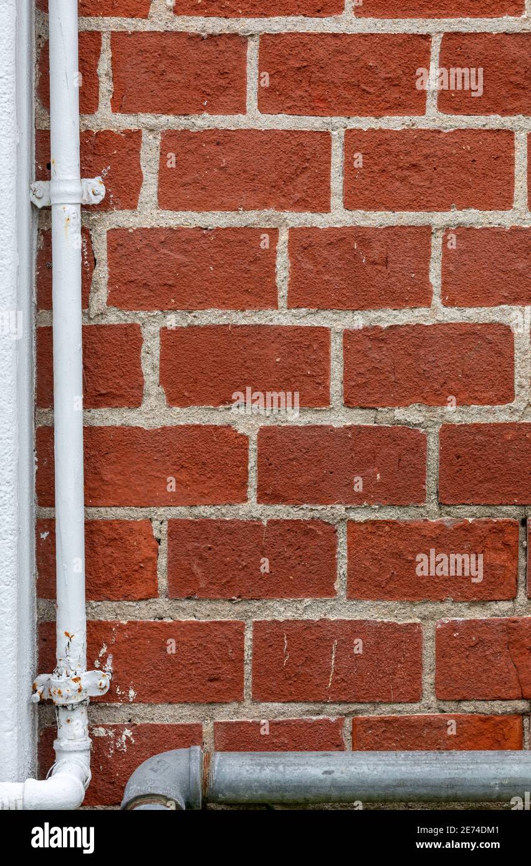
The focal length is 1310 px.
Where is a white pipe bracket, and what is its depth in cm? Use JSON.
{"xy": [70, 686], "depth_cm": 145.0}
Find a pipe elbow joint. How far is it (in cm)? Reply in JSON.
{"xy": [166, 781], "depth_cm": 136.4}
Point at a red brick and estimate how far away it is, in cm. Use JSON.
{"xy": [154, 464], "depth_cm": 148.6}
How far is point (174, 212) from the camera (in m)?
1.476
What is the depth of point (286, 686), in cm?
149.1
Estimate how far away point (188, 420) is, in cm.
148.5
